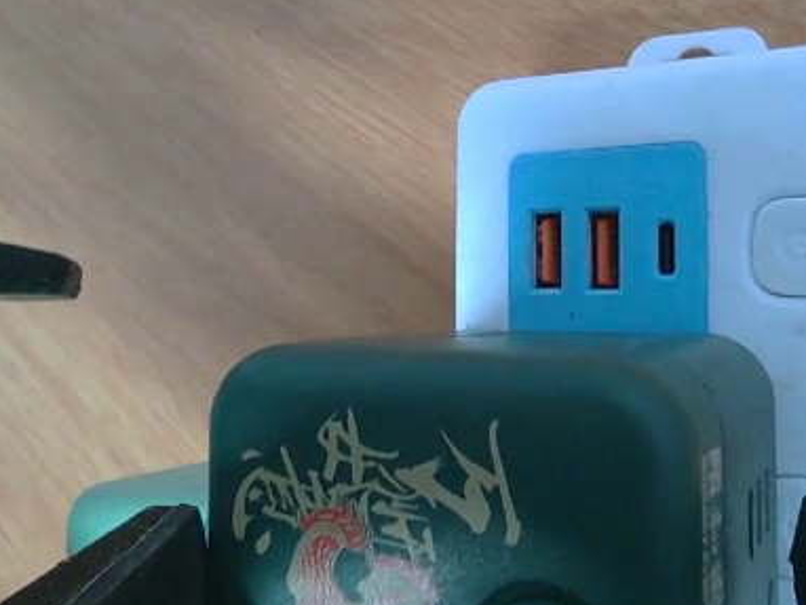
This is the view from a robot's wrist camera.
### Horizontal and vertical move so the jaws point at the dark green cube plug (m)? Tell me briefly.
0.002m left and 0.019m up should do it.

